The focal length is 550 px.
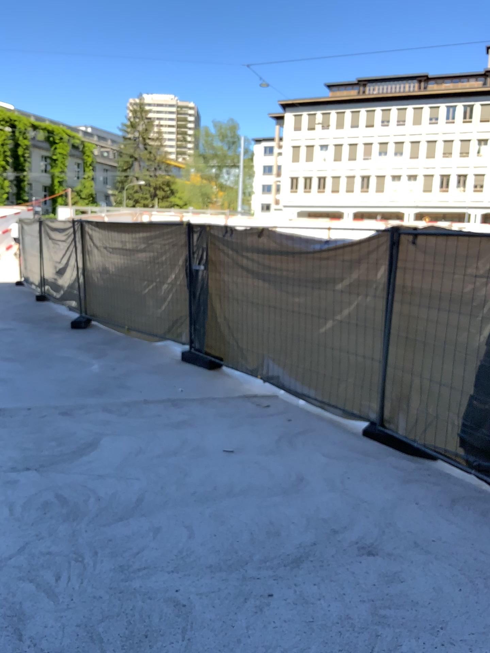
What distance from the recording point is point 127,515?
3244 mm

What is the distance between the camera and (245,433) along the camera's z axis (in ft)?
16.1

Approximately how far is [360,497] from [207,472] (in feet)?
3.59

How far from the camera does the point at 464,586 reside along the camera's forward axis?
2.66 metres

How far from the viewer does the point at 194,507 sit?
11.1 ft

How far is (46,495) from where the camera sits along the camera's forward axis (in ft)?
11.4

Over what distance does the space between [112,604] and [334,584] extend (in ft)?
3.38

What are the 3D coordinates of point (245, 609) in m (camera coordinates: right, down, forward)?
(0.00, 1.25, 2.41)

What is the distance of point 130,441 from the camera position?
4.57 m

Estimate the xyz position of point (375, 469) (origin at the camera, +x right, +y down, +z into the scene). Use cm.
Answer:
(98, 109, 416)

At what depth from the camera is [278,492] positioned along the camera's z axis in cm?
366

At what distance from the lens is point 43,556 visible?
9.10ft

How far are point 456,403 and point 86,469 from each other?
9.57ft

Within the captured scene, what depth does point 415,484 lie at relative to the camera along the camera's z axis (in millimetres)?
3893

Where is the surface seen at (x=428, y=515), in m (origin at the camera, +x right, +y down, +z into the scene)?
(1.13, 1.18, 3.41)
